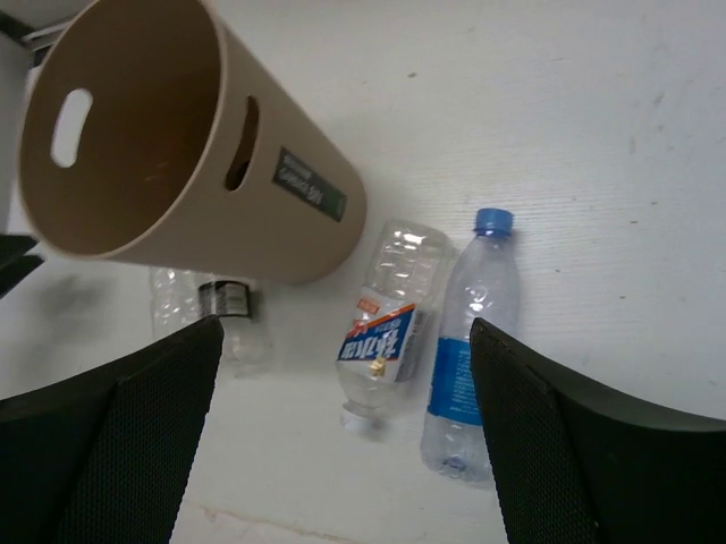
(1) distance from camera to the spot at pixel <531, 74>? Reply in plain English.
Solution: It's roughly 42.8 centimeters from the lens.
(2) Find out if the spot at pixel <395, 434> is farther than 70 centimeters from the camera
Reply YES or NO.
Solution: NO
(3) Along the viewing direction, how far away is the spot at pixel <270, 332>? Reply in plain English.
Solution: It's 50.3 centimeters away.
(4) Which lies at a shorter distance from the camera: the spot at pixel <506, 404> or the spot at pixel <515, 113>? Reply in plain English.
Solution: The spot at pixel <506, 404>, I think.
